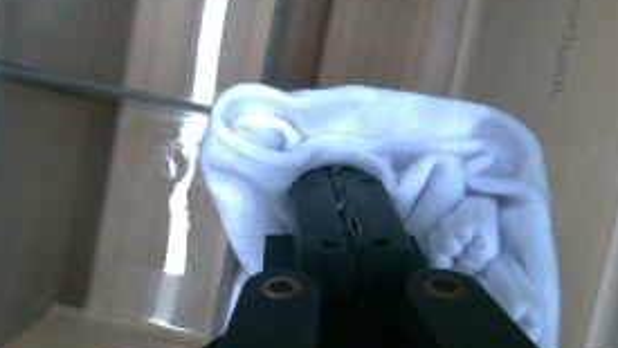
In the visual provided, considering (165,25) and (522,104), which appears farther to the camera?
(165,25)

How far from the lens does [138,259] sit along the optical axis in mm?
151

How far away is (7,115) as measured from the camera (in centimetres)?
10.7

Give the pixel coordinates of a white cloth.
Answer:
(403,182)

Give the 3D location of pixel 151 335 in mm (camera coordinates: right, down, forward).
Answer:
(-50, 52, 151)

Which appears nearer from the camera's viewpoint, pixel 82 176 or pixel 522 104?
pixel 522 104

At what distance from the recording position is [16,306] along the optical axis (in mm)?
128

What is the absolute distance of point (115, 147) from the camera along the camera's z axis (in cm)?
14.9

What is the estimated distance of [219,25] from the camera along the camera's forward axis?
0.148 meters

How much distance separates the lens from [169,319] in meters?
0.152

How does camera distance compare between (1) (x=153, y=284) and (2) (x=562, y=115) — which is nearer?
(2) (x=562, y=115)

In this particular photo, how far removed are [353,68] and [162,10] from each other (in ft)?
0.201

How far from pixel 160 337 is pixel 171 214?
0.040m

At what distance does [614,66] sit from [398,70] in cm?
7.2

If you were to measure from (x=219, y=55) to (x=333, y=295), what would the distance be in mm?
97

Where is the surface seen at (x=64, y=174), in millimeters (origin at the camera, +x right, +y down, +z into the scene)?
(-72, 0, 139)

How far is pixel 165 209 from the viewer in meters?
0.150

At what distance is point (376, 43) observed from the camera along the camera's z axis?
150 millimetres
